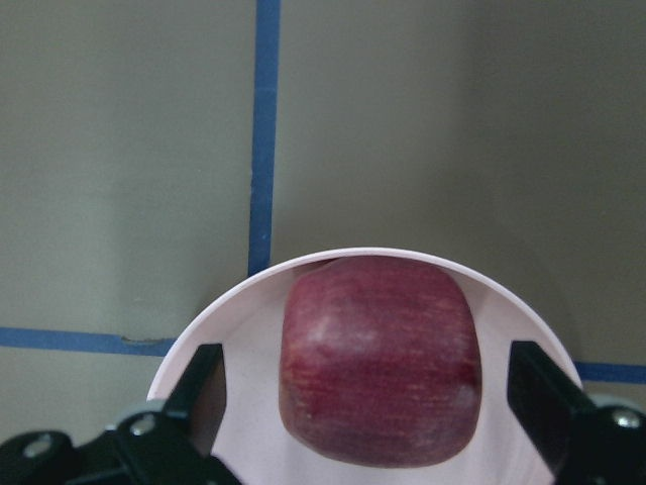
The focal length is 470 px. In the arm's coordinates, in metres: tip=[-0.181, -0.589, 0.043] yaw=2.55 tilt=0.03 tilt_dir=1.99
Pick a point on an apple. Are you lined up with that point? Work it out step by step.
Apple: at (380, 389)
Going straight down, the gripper lands at: (365, 355)
Offset right in the picture ≈ 0.003 m
Offset up in the picture ≈ -0.002 m
Picture right, in the arm's axes = (cos(yaw), sin(yaw)) = (cos(2.55), sin(2.55)) = (-0.830, 0.558)
Picture up, in the arm's axes = (-sin(yaw), cos(yaw)) = (-0.558, -0.830)
Move = offset right × picture right + offset up × picture up = 0.003 × (-0.830, 0.558) + (-0.002) × (-0.558, -0.830) = (-0.001, 0.003) m
New position = tip + move = (-0.181, -0.589) + (-0.001, 0.003) = (-0.182, -0.586) m
Length of the move = √((-0.001)² + 0.003²) = 0.003 m
Lined up (within 0.02 m)? 0.003 < 0.02, so yes
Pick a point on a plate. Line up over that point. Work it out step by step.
Plate: at (254, 445)
Going straight down, the gripper lands at: (365, 355)
Offset right in the picture ≈ -0.049 m
Offset up in the picture ≈ -0.072 m
Picture right, in the arm's axes = (cos(yaw), sin(yaw)) = (cos(2.55), sin(2.55)) = (-0.830, 0.558)
Picture up, in the arm's axes = (-sin(yaw), cos(yaw)) = (-0.558, -0.830)
Move = offset right × picture right + offset up × picture up = -0.049 × (-0.830, 0.558) + (-0.072) × (-0.558, -0.830) = (0.081, 0.032) m
New position = tip + move = (-0.181, -0.589) + (0.081, 0.032) = (-0.100, -0.557) m
Length of the move = √(0.081² + 0.032²) = 0.087 m
Lined up to begin with (within 0.02 m)? 0.087 ≥ 0.02, so no
